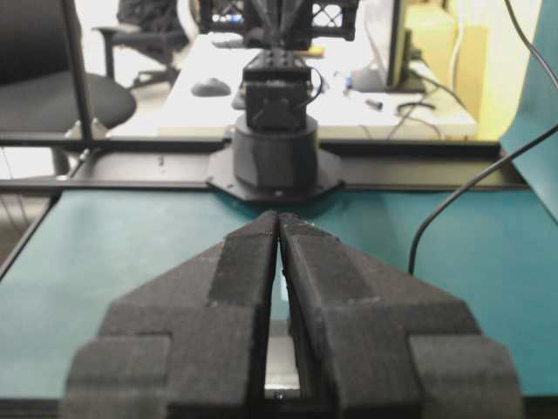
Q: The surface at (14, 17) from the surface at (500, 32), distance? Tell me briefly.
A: The straight-line distance between the surface at (14, 17) and the surface at (500, 32) is 4.7 feet.
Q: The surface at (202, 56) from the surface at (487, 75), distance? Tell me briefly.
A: The straight-line distance between the surface at (202, 56) and the surface at (487, 75) is 2.8 feet.
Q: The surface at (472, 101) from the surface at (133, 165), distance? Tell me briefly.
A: The straight-line distance between the surface at (472, 101) and the surface at (133, 165) is 4.2 feet.
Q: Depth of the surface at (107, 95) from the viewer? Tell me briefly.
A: Along the camera's viewing axis, the surface at (107, 95) is 5.6 feet out.
